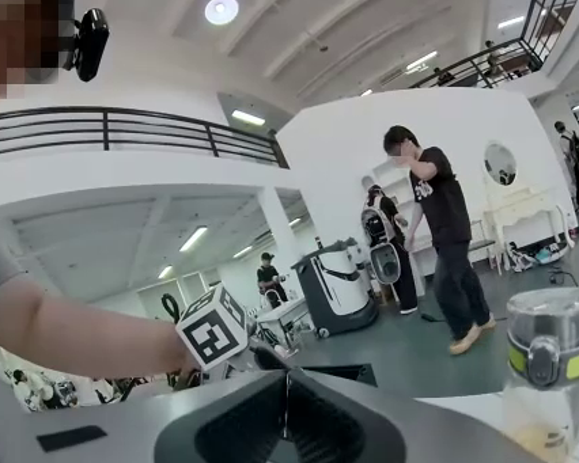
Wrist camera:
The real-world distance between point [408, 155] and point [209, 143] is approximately 8.9 feet.
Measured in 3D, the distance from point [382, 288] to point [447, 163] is 6.1 feet.
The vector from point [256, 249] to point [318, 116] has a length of 14.4 feet.
